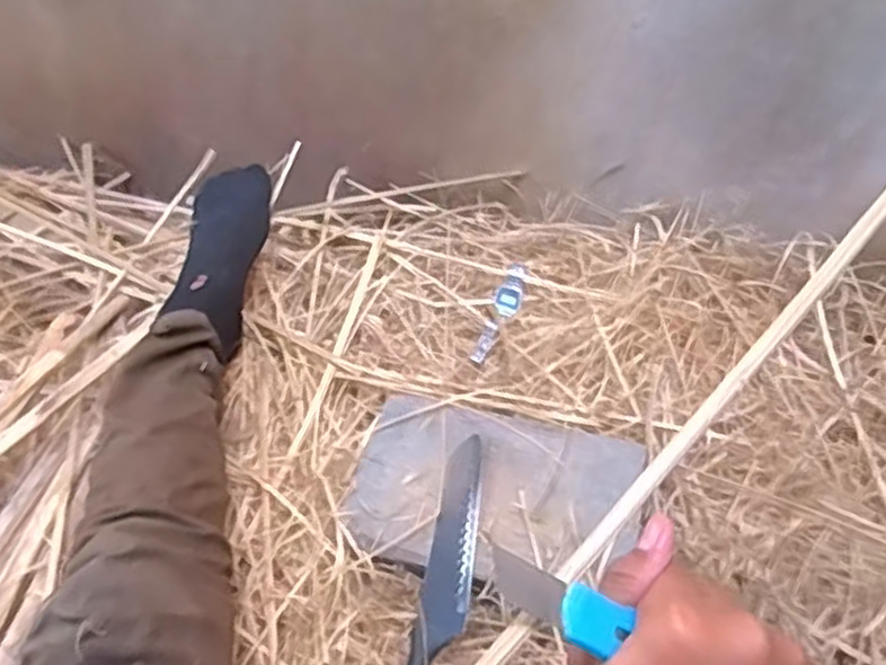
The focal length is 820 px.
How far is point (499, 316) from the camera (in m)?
0.968
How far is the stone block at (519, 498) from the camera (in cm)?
79.0
